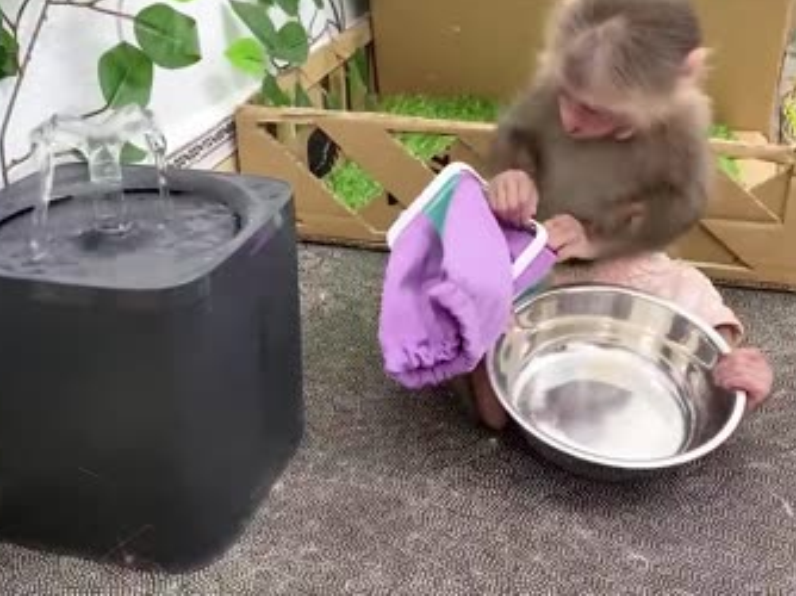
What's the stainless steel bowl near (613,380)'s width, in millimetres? 157 millimetres
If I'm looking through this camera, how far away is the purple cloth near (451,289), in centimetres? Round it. 92 centimetres
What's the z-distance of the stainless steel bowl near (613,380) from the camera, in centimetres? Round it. 102 centimetres
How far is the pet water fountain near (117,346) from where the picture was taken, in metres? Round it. 0.85 metres
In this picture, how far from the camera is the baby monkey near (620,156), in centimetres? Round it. 101 centimetres
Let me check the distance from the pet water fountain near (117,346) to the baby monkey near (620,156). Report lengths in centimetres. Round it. 34 centimetres
